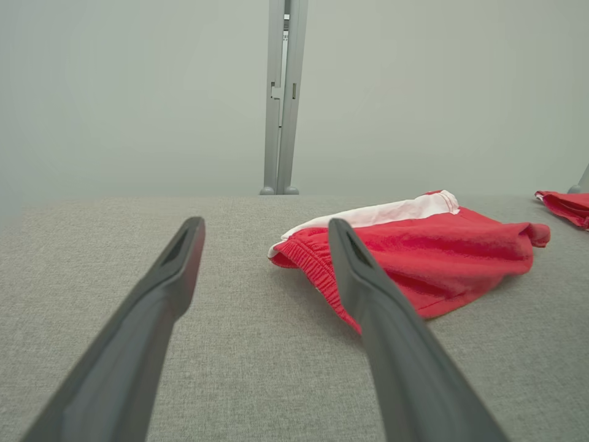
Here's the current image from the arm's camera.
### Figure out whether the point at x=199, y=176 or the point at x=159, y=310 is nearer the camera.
point at x=159, y=310

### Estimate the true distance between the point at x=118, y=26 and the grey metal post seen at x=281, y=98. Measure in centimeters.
37.6

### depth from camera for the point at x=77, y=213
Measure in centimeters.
37.9

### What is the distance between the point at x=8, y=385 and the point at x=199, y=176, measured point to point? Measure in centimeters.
61.6

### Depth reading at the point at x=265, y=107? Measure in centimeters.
69.6

